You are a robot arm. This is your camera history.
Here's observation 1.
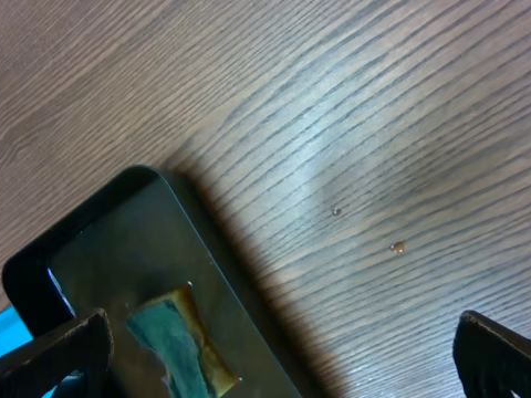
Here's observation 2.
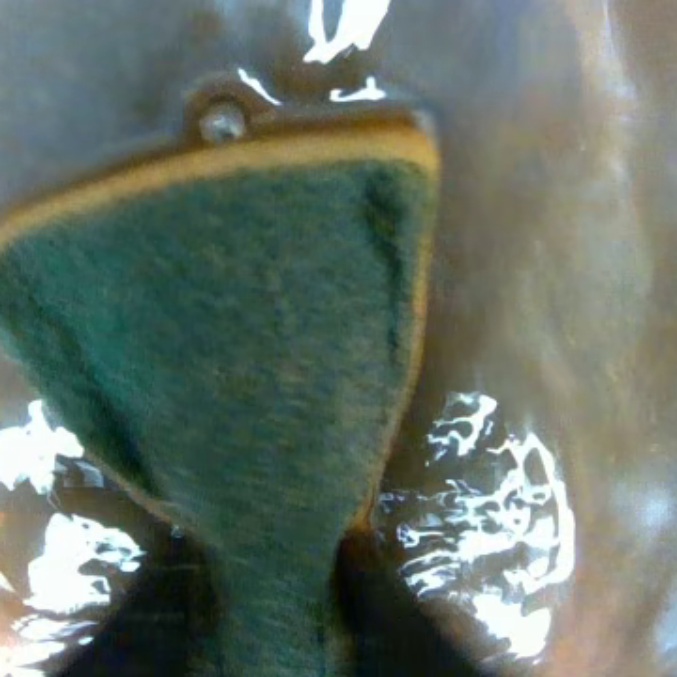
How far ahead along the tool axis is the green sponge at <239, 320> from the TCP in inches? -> 0.4 in
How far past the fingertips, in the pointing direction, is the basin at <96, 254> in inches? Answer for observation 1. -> 7.5 in
